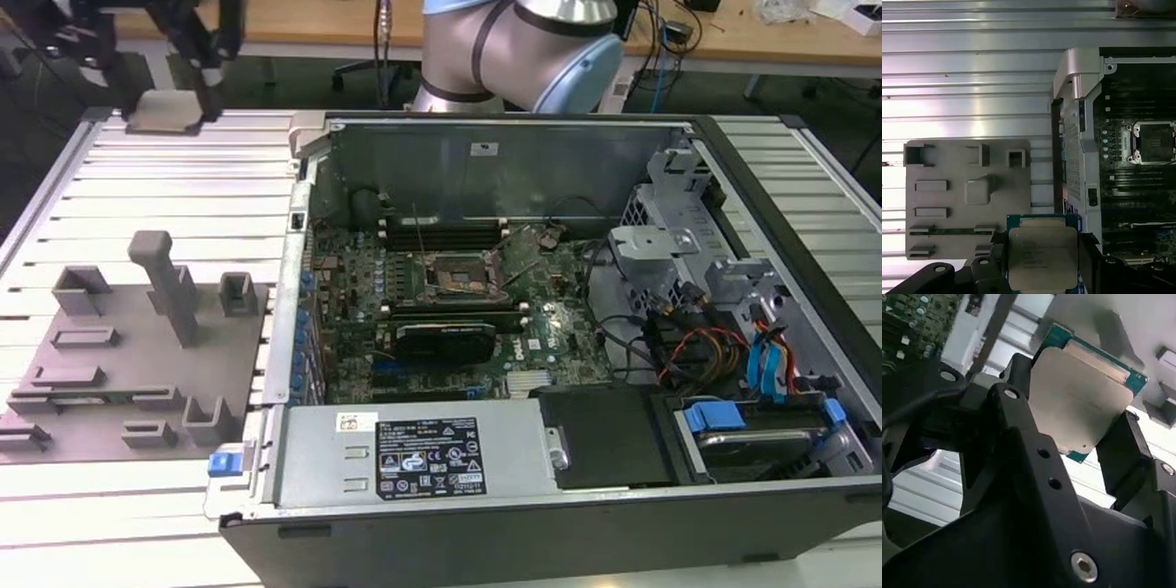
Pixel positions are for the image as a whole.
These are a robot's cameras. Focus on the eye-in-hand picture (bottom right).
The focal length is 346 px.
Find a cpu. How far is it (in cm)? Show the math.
Position in the image: (1077, 391)
Endpoints: (1030, 371), (1114, 420)
Span in the image = √((1114 - 1030)² + (420 - 371)²) = 97 px
Physical span ≈ 4.1 cm
Distance from the camera = focal length · physical span / span in the image = 346 · 4.1 / 97 = 14.6 cm
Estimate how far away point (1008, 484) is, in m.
0.084
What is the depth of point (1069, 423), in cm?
14.9
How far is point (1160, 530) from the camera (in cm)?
8.7
